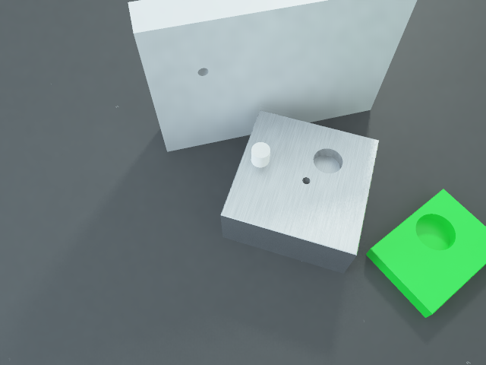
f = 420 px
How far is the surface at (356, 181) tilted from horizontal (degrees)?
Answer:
0
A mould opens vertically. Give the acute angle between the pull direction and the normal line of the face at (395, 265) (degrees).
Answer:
0
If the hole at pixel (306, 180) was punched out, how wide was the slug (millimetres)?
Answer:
6
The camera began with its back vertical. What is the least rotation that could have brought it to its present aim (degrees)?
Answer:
61
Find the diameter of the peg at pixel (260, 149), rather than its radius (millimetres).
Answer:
14
